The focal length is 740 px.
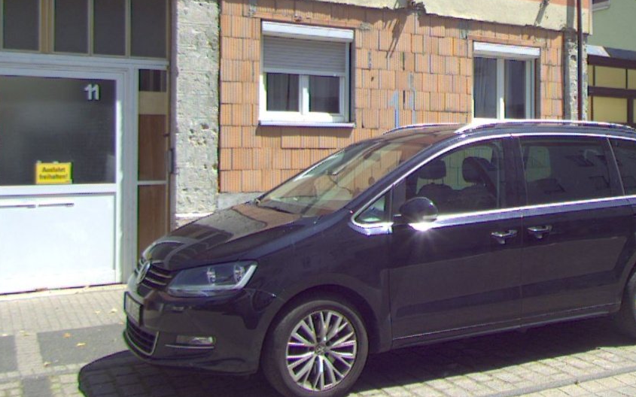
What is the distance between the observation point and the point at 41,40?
26.9 ft

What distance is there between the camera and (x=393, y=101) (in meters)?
9.76

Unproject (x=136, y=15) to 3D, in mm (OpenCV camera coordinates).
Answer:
(-2019, -2006, 8625)

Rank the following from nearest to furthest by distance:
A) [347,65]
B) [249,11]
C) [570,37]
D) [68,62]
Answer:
[68,62]
[249,11]
[347,65]
[570,37]

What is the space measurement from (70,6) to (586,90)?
27.8ft

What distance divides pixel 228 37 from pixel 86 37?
1.52 m

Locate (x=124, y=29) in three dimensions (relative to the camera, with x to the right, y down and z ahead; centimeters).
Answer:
(-214, -183, 859)

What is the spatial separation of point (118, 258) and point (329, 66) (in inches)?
131

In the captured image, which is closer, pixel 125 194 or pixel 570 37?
pixel 125 194

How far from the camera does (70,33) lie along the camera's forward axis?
836cm

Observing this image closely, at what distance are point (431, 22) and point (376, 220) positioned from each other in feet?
19.1

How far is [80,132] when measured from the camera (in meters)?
13.8

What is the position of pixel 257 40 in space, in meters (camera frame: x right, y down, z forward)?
(-0.71, -1.85, 9.06)

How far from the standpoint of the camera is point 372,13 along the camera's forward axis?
9.56 meters

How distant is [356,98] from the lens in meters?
9.52

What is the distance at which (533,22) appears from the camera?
35.1ft

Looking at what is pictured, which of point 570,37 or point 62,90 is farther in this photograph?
point 570,37

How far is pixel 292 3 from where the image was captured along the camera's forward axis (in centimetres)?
910

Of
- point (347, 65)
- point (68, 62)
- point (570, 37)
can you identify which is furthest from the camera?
point (570, 37)

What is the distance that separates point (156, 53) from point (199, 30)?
0.55 metres

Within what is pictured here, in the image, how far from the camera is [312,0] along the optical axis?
30.1 ft

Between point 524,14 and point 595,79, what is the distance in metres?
2.87

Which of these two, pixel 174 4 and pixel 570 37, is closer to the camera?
pixel 174 4
